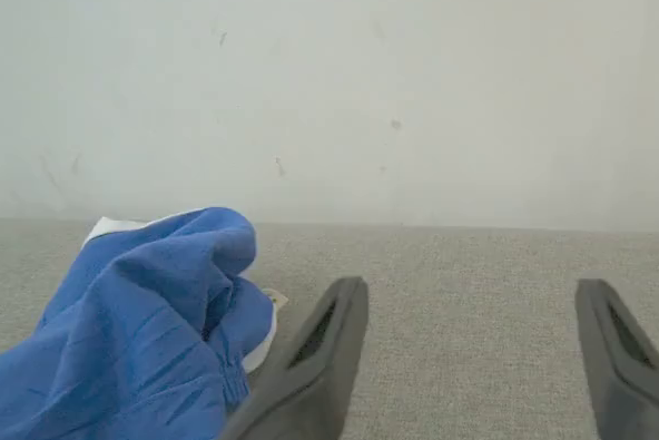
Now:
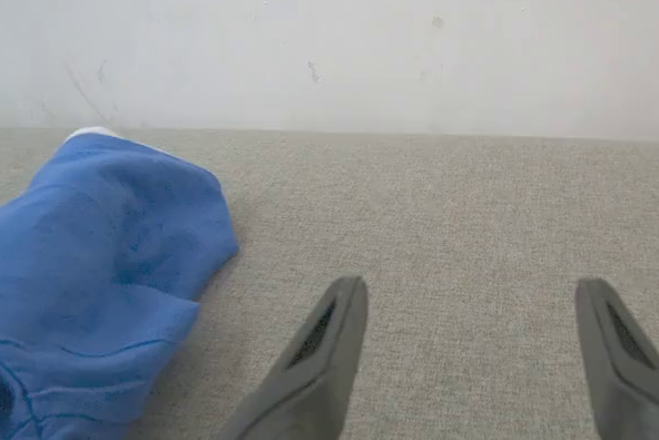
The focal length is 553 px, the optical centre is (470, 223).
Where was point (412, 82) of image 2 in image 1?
[372, 176]
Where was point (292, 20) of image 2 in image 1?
[261, 121]
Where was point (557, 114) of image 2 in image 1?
[506, 204]
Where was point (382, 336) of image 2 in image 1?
hidden
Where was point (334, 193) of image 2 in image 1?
[295, 284]
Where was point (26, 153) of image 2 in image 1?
out of view
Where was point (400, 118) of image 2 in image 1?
[361, 209]
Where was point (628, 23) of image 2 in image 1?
[565, 126]
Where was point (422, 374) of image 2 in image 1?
out of view
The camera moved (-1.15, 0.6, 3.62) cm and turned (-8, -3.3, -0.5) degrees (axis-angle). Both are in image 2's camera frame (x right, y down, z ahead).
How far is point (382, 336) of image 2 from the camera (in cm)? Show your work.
In image 1: hidden, so can't triangulate
Depth: about 22.4 cm
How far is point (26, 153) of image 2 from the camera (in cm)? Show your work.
In image 1: out of view, so can't triangulate
Depth: about 38.5 cm
